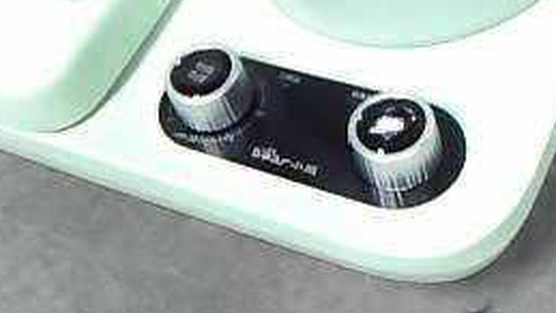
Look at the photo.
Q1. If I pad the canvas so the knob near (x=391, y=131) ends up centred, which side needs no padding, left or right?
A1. left

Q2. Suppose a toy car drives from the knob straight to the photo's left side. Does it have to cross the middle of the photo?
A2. yes

